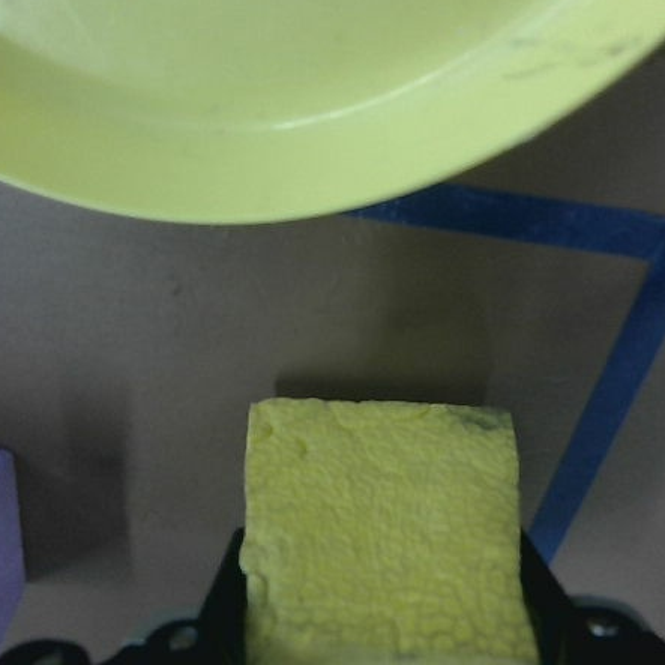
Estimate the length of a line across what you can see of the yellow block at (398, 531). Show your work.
Actual span ≈ 5.2 cm
Endpoints: (245, 531), (520, 531)
Span in the image = 520 − 245 = 275 px
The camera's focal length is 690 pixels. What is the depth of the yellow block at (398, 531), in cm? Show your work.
Depth = focal length × actual span ÷ span in the image = 690 × 5.2 ÷ 275 = 13.0 cm
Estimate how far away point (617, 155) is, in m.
0.132
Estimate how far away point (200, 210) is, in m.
0.121
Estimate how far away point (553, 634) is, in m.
0.117
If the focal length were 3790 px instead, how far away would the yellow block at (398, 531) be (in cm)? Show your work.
Depth = focal length × actual span ÷ span in the image = 3790 × 5.2 ÷ 275 = 71.7 cm
